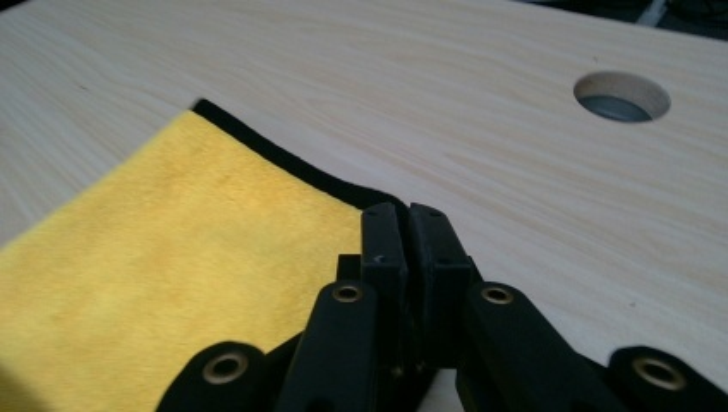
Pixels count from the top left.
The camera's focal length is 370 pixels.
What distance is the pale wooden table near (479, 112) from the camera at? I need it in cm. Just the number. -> 22.0
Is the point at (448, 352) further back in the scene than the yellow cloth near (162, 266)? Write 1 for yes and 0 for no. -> 0
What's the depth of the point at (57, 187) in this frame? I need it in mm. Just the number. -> 219
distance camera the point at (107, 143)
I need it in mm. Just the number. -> 241
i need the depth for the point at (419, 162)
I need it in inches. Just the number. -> 7.9
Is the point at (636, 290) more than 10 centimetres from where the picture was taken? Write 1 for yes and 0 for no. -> 1
